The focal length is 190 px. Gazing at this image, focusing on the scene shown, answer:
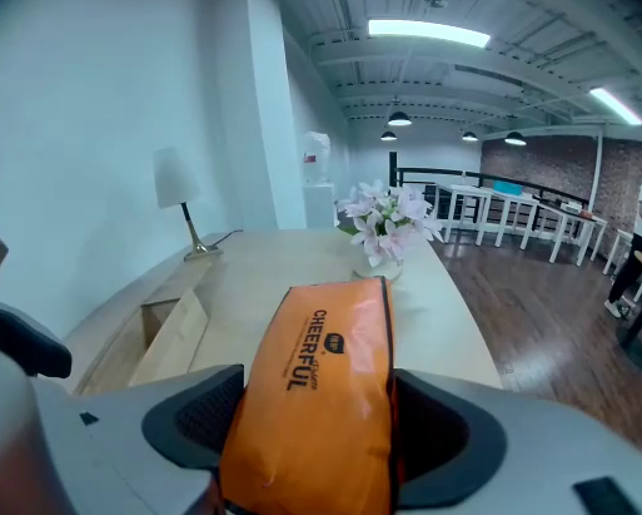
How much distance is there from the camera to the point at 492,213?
2716 mm

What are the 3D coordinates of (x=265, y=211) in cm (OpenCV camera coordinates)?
(-33.7, -28.8, 113.2)

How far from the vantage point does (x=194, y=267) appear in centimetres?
38.3

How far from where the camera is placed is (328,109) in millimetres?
3510

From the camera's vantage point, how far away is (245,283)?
0.434 meters

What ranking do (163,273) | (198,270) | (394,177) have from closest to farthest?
(198,270) < (163,273) < (394,177)

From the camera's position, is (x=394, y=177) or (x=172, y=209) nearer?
(x=172, y=209)

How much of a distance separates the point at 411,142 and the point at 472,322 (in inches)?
222.92

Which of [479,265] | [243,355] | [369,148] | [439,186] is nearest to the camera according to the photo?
[243,355]

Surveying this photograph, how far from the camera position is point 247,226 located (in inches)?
46.84

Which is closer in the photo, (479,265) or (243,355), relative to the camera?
(243,355)

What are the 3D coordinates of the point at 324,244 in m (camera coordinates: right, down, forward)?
(0.012, -0.040, 0.598)

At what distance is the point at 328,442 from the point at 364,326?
0.067 meters

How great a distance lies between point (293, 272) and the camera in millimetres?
462

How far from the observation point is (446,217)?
2.929 meters

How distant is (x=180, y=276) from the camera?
0.348m

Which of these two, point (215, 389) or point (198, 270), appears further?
point (198, 270)

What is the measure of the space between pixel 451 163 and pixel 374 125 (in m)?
2.282

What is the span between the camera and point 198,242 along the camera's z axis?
22.90 inches

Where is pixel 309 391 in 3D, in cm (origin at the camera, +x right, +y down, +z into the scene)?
(-0.6, 6.9, 8.4)

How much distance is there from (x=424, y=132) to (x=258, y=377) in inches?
236.18

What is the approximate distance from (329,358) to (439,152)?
234.49 inches

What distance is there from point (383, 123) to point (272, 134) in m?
4.937
